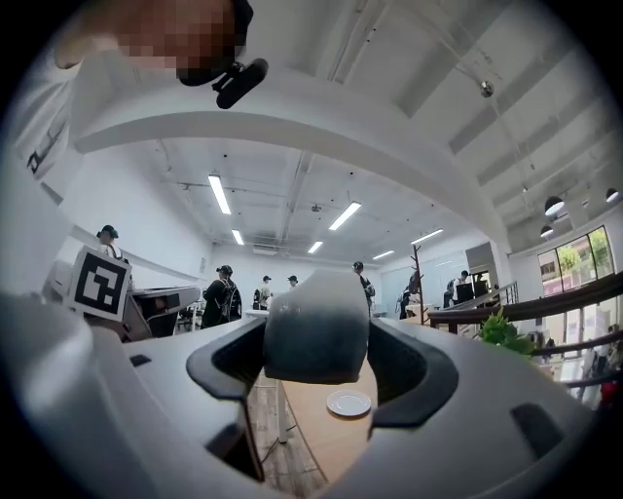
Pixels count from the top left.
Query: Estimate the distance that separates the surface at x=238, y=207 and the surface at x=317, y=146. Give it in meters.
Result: Close to 3.71m.
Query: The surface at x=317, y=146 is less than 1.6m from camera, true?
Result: Yes.
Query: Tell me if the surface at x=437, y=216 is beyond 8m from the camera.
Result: No.
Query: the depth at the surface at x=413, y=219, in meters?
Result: 4.64m, roughly.
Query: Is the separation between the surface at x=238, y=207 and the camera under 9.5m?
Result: Yes.
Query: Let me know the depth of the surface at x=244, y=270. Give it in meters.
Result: 5.98m.
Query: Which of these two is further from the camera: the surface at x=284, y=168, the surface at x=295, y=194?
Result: It's the surface at x=295, y=194.
